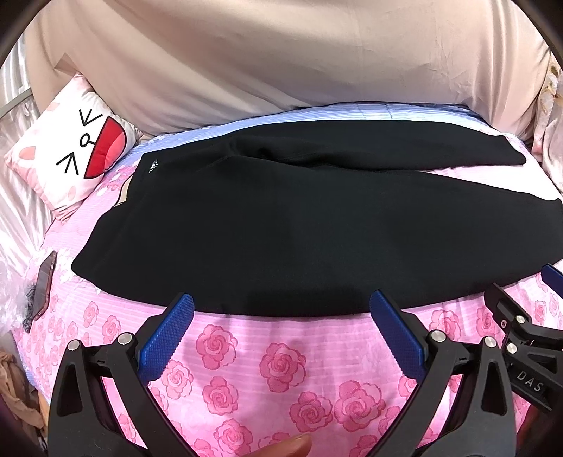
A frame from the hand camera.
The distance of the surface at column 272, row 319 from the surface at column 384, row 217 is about 6.1 in.
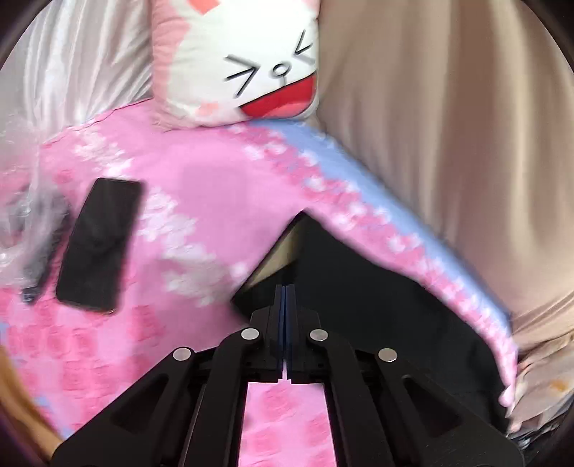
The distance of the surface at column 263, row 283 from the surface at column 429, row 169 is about 16.4 in.
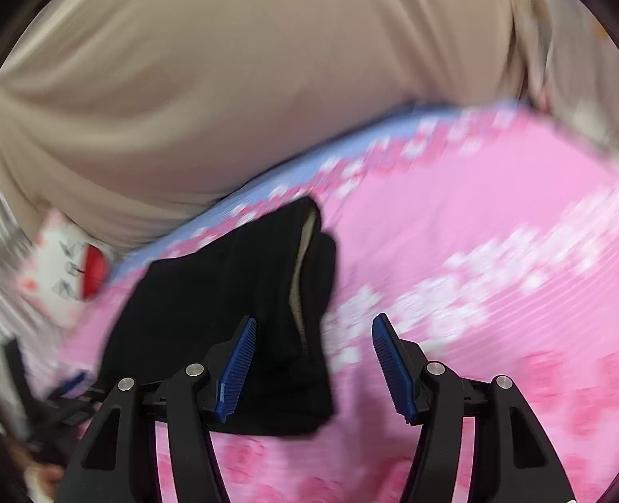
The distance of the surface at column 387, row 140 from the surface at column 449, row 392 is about 16.5 in.
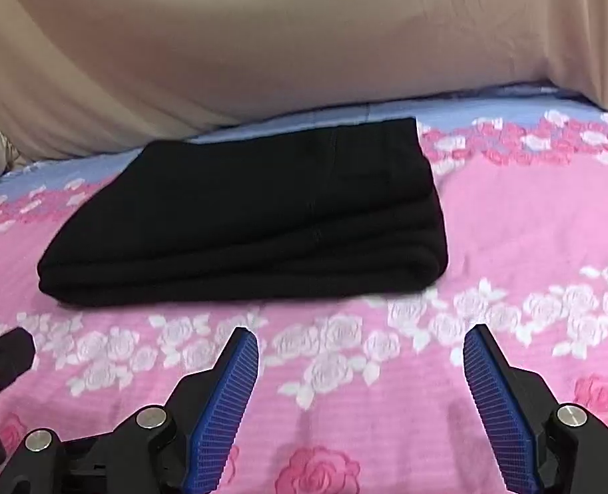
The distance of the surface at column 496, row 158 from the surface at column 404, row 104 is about 7.5 in.
